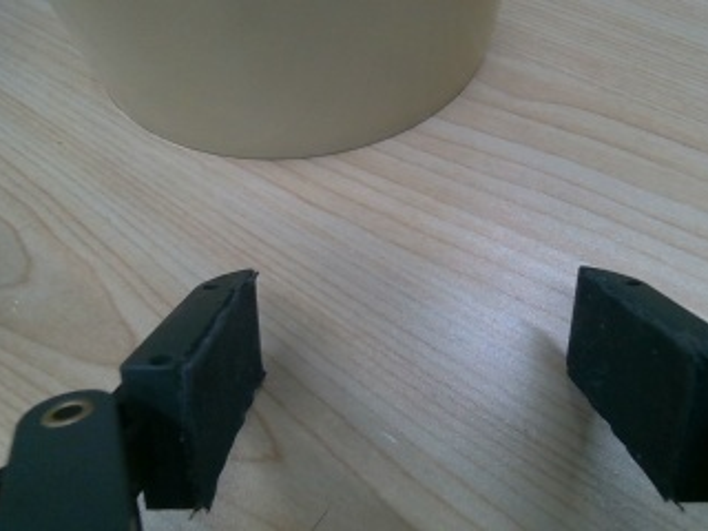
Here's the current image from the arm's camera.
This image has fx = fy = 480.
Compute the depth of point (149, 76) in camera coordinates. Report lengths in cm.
About 11.9 cm.

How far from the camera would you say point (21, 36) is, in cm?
About 16.9 cm.

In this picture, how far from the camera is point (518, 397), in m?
About 0.100 m.

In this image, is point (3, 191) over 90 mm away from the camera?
Yes.

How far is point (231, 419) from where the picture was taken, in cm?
About 7.5 cm.

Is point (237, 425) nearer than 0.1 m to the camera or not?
Yes.

